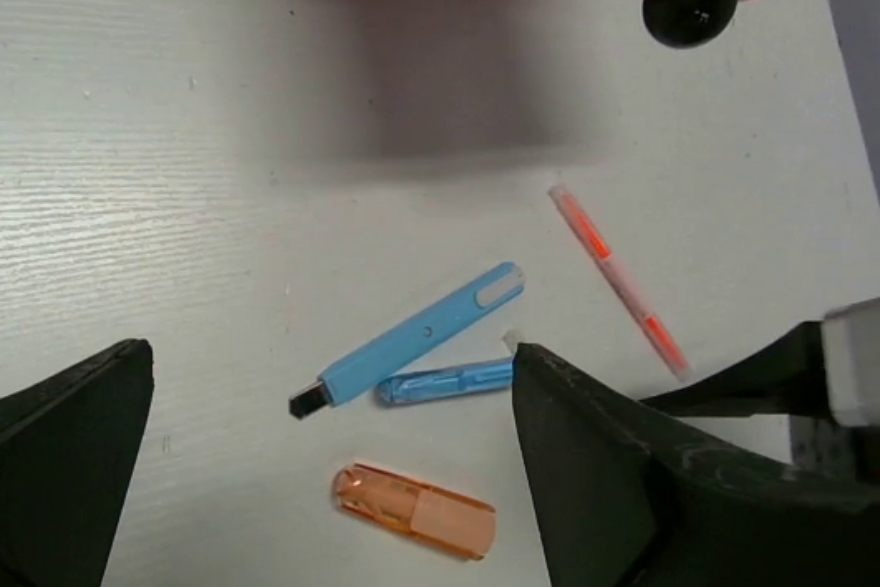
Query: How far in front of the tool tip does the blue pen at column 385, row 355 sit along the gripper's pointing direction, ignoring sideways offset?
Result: Approx. 8.5 centimetres
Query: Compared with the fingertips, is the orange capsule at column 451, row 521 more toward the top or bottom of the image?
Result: Bottom
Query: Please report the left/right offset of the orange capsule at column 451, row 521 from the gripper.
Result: Right by 5.1 centimetres
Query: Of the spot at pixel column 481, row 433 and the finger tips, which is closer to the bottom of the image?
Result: The spot at pixel column 481, row 433
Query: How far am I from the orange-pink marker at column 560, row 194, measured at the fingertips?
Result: Approx. 27.4 centimetres
